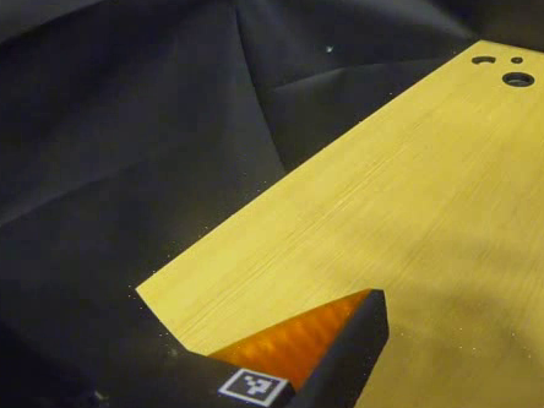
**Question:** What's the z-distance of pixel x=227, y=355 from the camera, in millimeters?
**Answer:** Along the camera's viewing axis, pixel x=227, y=355 is 123 millimeters out.

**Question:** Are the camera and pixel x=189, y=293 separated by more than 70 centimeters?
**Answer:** no

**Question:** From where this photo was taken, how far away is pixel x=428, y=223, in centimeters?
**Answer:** Pixel x=428, y=223 sits 36.3 centimeters from the camera.

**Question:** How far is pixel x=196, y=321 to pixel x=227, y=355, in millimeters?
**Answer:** The actual distance between pixel x=196, y=321 and pixel x=227, y=355 is close to 252 millimeters.

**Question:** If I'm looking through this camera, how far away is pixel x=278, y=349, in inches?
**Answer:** Measured from the camera, pixel x=278, y=349 is 4.9 inches away.

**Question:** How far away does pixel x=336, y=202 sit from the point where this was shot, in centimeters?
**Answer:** The estimated depth of pixel x=336, y=202 from the camera is 42.4 centimeters.

